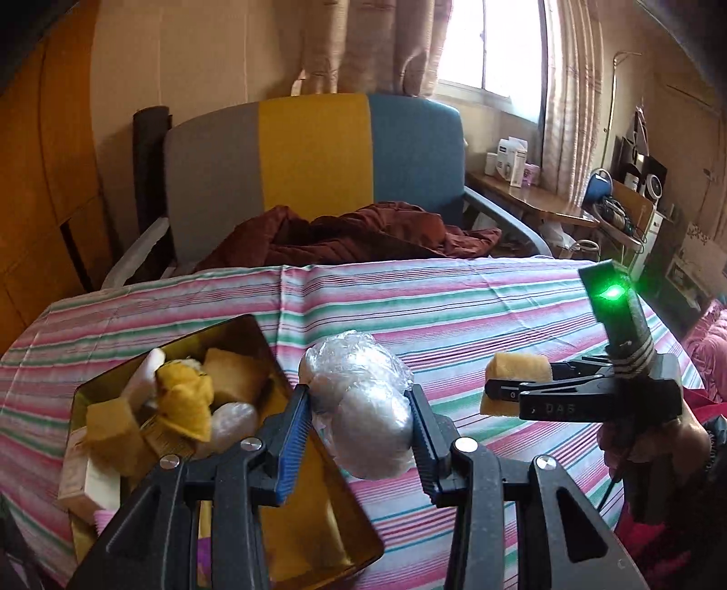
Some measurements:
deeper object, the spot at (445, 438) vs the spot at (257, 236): spot at (257, 236)
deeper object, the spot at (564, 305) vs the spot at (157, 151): spot at (157, 151)
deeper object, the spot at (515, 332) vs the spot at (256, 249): spot at (256, 249)
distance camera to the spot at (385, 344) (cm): 34.7
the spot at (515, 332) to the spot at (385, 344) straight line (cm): 20.6
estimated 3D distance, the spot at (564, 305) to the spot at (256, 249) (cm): 63.4
